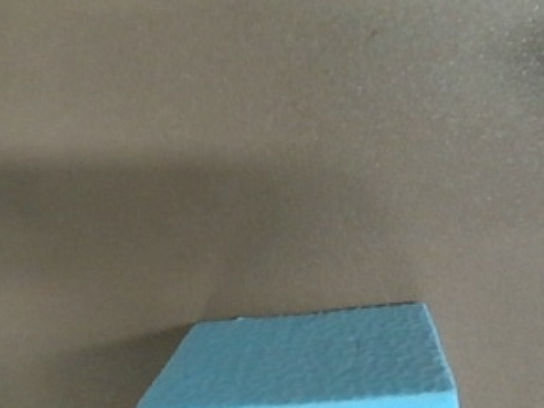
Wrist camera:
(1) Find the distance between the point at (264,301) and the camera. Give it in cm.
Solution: ~18.9 cm
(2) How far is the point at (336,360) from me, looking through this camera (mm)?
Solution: ~150 mm
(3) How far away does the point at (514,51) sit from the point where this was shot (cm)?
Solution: ~17.6 cm
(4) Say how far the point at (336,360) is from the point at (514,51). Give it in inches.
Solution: ~3.4 in
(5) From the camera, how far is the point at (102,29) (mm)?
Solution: ~184 mm
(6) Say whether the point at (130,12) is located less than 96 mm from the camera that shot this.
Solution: no
